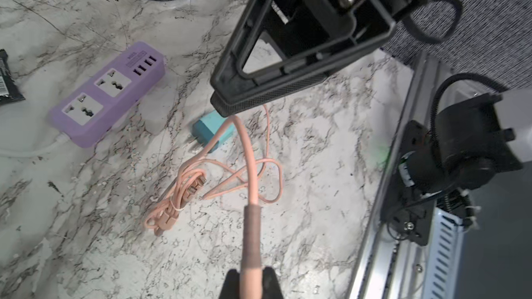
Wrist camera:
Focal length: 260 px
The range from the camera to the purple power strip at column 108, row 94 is 13.1 inches.
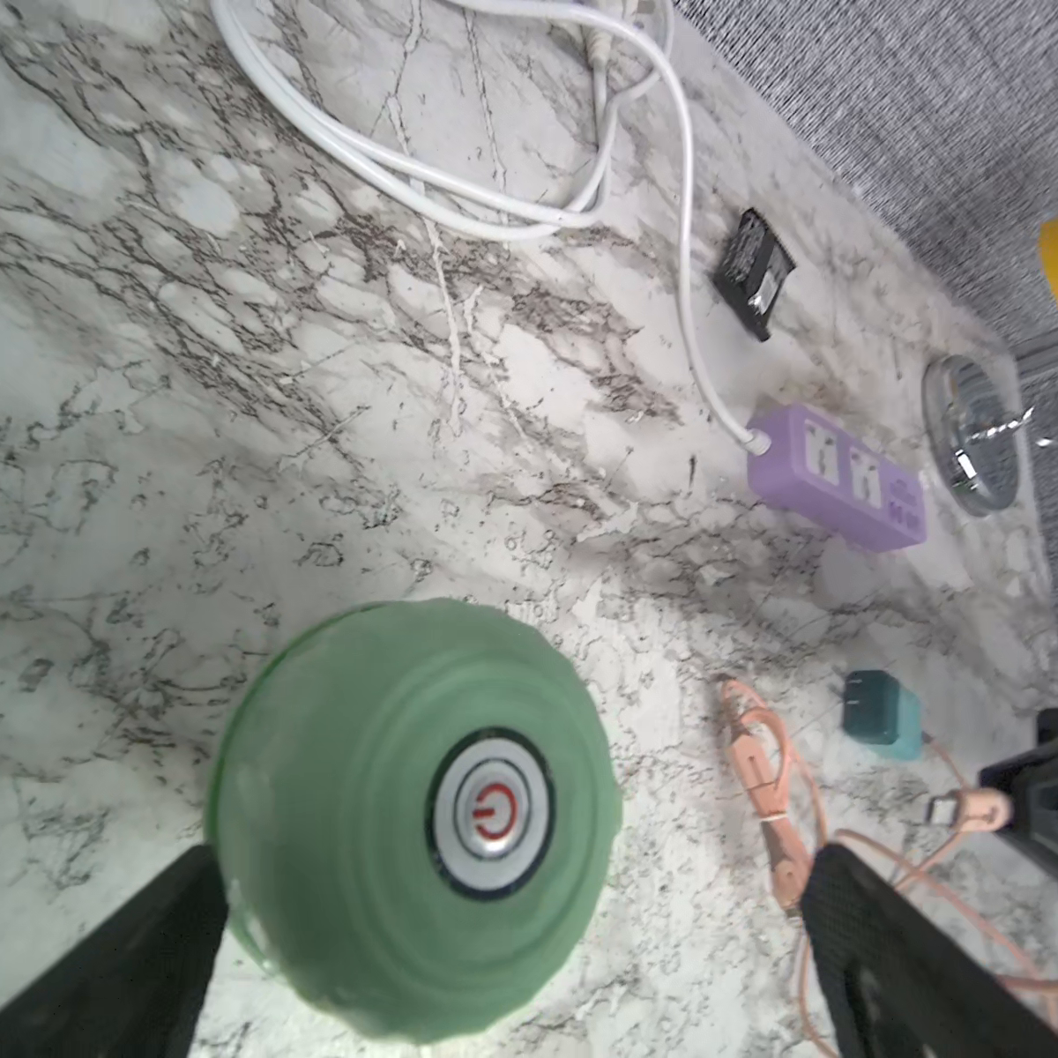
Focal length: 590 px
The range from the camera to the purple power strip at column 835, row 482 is 14.2 inches.
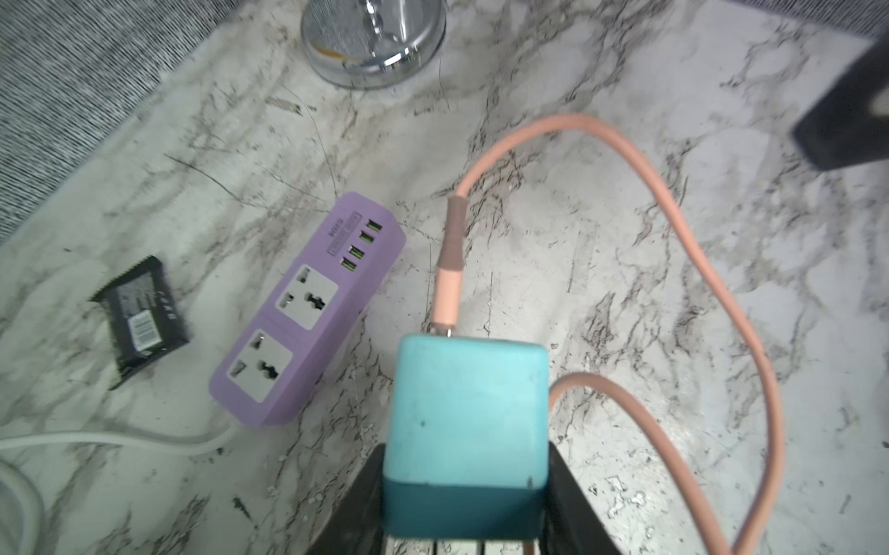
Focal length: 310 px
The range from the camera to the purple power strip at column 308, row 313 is 8.0 inches.
